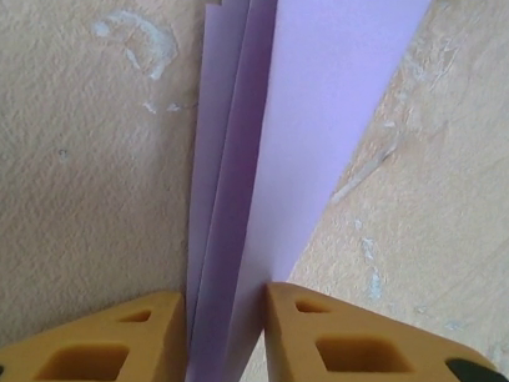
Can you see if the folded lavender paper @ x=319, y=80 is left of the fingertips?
No.

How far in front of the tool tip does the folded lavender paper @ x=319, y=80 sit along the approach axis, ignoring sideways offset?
Approx. 22 mm.

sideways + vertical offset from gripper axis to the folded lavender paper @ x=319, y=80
Right: 20 mm, up: 38 mm.

